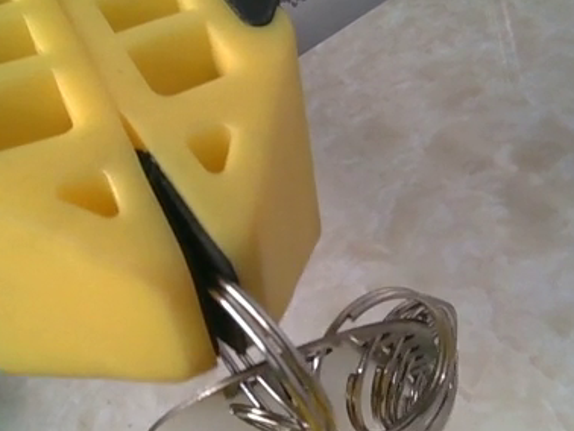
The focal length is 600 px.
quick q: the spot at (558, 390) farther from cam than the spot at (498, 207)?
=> No.
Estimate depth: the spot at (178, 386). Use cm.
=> 44.5 cm.
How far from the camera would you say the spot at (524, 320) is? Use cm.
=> 36.1 cm.
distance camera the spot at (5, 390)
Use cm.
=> 52.8 cm.
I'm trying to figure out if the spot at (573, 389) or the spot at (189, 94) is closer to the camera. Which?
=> The spot at (189, 94).
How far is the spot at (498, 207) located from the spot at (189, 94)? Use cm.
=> 40.1 cm.
